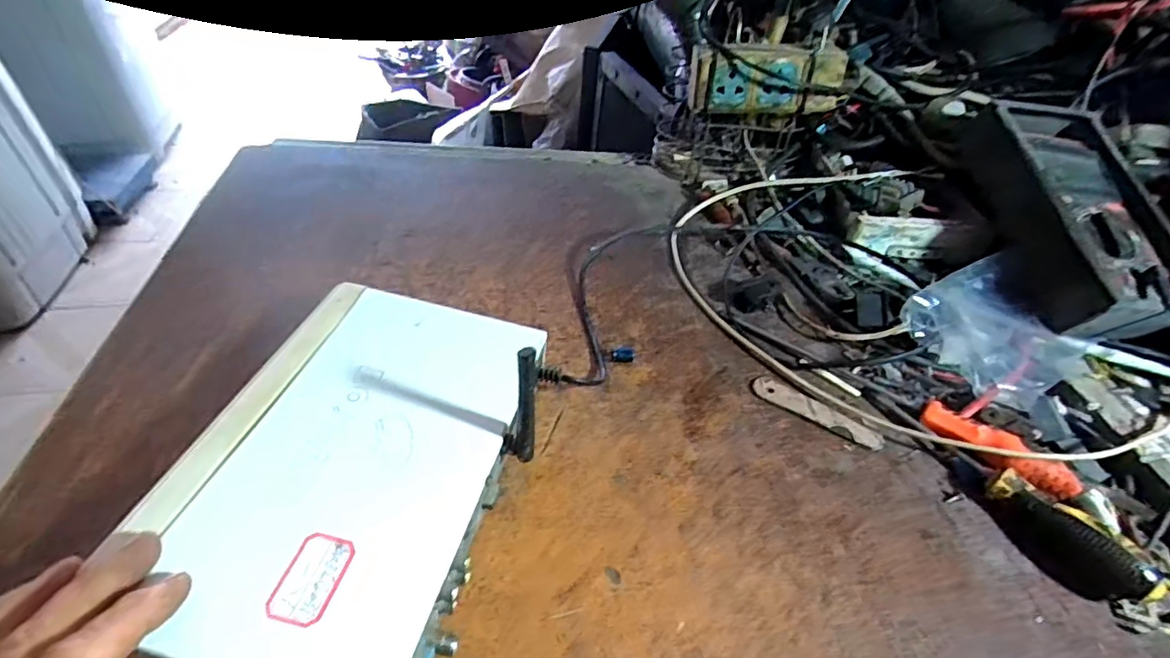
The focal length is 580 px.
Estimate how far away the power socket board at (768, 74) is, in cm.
53.6
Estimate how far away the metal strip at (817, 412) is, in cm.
40.0
